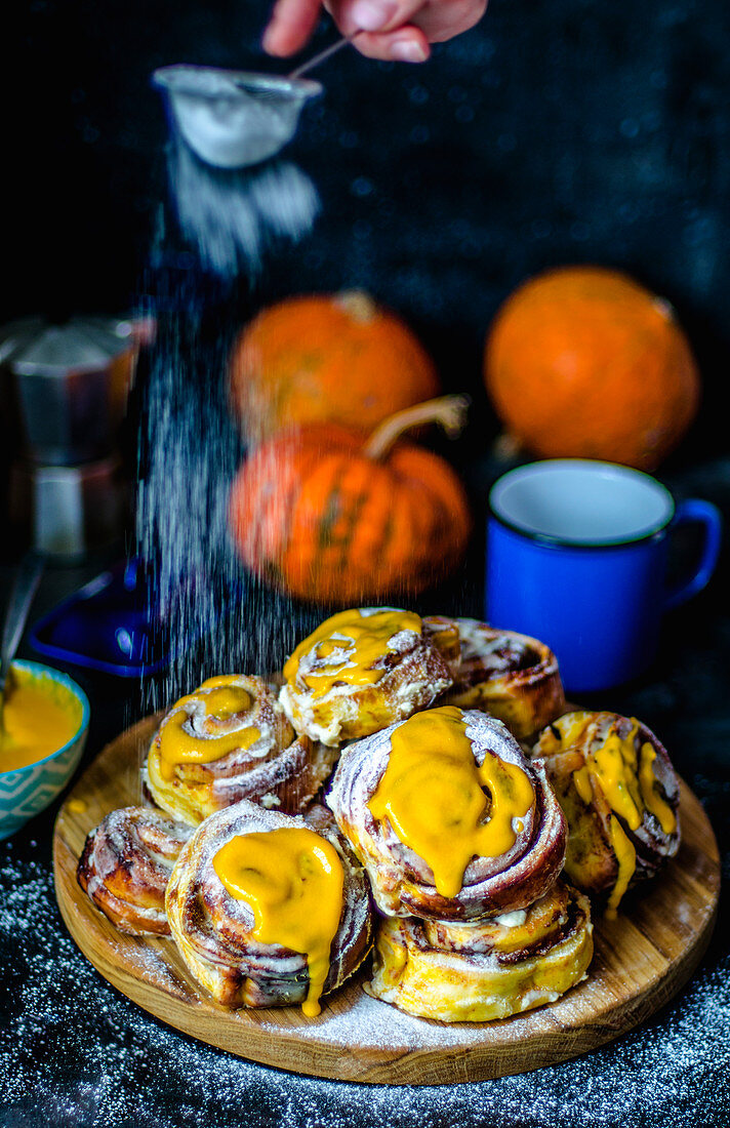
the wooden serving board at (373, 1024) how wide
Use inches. 8.9 inches
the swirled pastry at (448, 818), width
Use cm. 8.8 centimeters
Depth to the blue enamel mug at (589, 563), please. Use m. 0.764 meters
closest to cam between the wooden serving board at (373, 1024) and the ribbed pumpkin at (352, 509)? The wooden serving board
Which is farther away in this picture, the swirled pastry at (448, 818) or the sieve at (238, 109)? The sieve
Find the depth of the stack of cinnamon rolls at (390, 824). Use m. 0.588 meters
